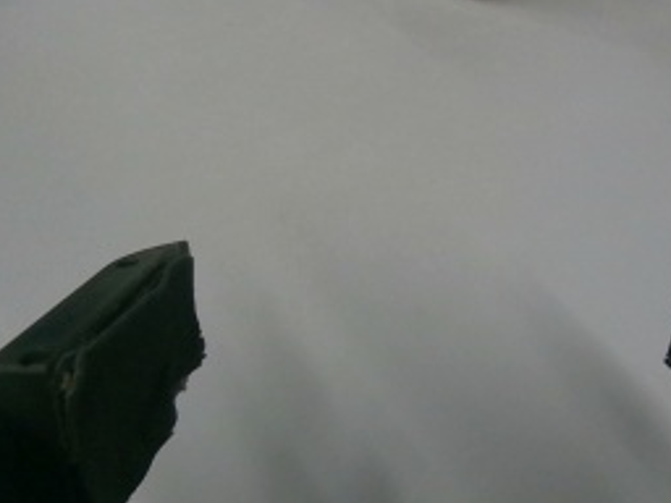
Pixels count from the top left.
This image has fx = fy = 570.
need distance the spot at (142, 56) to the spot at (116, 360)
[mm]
209 mm
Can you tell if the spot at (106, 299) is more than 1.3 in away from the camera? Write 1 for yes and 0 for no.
1
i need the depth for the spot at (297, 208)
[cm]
19.7 cm
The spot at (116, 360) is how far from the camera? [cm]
7.0 cm
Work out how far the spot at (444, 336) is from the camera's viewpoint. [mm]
167 mm
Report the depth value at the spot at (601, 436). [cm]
14.8 cm
